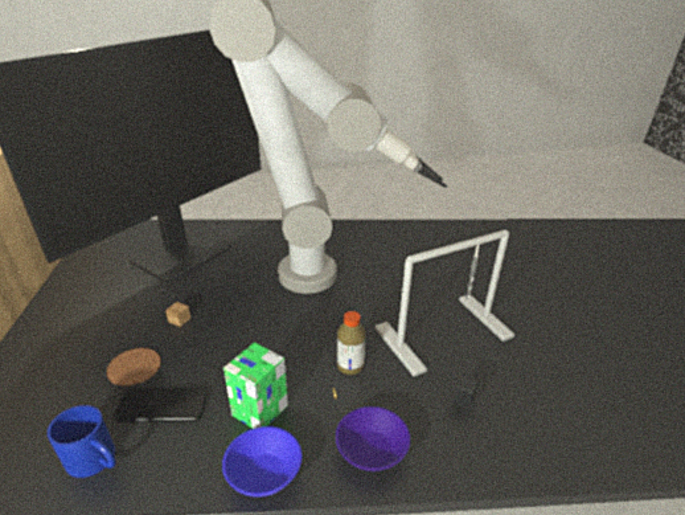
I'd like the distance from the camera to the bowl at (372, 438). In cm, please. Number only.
85.6
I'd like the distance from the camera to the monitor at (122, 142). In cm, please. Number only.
110.2
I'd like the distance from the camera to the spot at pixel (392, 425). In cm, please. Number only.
86.1
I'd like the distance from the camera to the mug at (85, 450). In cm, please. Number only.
77.3
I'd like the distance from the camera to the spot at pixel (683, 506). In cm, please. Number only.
147.8
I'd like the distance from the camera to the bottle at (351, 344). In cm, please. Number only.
94.2
